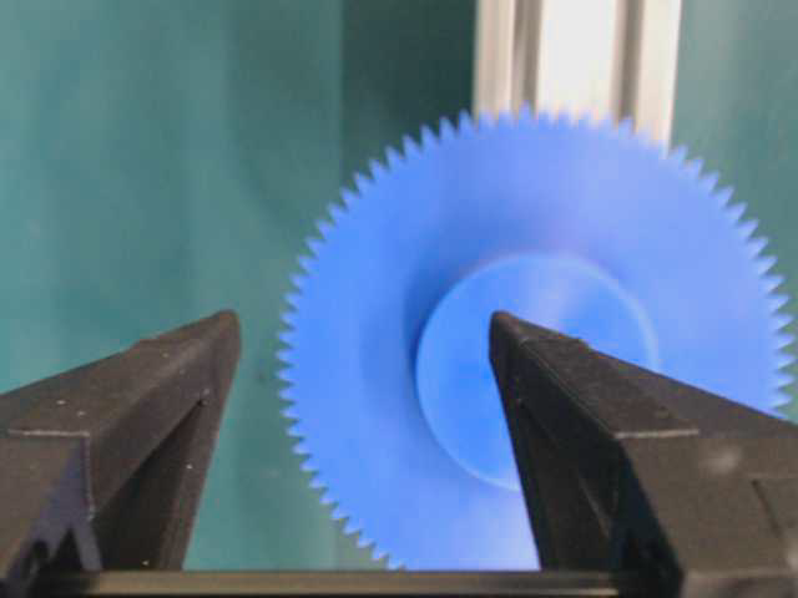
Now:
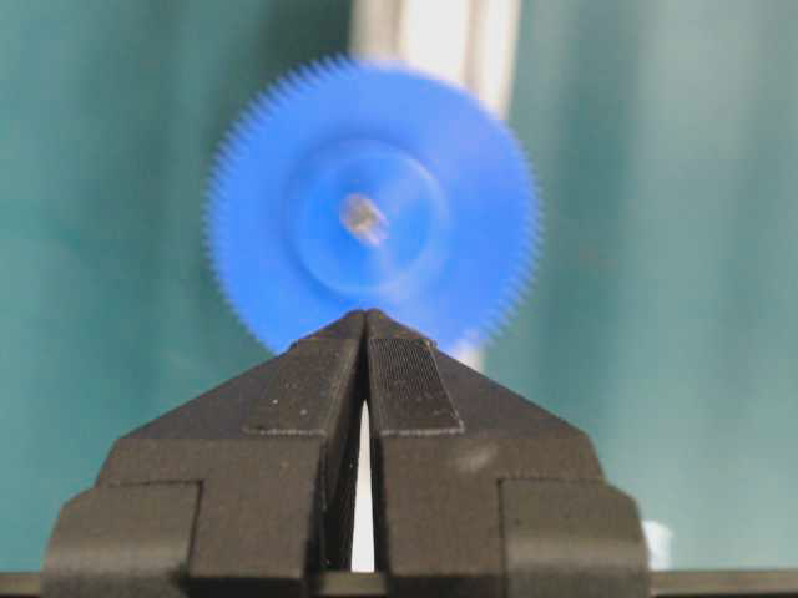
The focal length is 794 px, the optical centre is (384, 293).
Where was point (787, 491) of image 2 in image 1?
out of view
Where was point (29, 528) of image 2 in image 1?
out of view
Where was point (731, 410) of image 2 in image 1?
out of view
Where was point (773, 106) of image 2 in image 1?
out of view
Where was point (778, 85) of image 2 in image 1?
out of view
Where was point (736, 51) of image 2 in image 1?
out of view
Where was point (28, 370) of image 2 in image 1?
hidden
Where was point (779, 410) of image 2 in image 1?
out of view
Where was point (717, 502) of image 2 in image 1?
out of view
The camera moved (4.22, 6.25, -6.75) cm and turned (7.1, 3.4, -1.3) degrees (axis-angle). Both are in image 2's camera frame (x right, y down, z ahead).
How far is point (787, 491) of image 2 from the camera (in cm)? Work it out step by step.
In image 1: out of view, so can't triangulate
Estimated depth ≈ 30.6 cm
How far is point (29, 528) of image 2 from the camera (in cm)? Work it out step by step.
In image 1: out of view, so can't triangulate
Estimated depth ≈ 29.7 cm
